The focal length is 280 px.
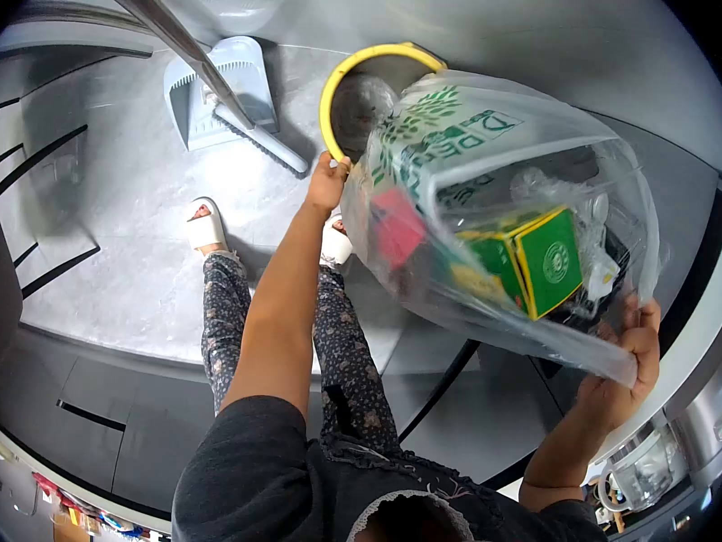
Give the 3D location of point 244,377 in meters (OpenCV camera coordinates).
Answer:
(-0.105, 0.096, 0.224)

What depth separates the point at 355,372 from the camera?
0.542 metres

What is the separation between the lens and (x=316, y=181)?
411 mm

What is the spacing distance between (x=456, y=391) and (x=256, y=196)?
30.53 inches

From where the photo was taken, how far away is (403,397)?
0.889m

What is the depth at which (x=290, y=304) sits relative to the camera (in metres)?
0.296

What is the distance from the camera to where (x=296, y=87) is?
23.34 inches

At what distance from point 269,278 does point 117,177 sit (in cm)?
81.3

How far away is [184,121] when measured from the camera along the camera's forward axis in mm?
551

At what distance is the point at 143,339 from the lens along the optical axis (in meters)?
0.966

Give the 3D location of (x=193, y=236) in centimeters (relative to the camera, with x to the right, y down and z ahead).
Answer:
(-49.7, -10.7, 71.3)

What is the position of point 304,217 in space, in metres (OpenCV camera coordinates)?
(-0.077, -0.074, 0.373)

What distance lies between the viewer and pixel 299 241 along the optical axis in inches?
13.35

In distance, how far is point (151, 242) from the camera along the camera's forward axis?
750 millimetres
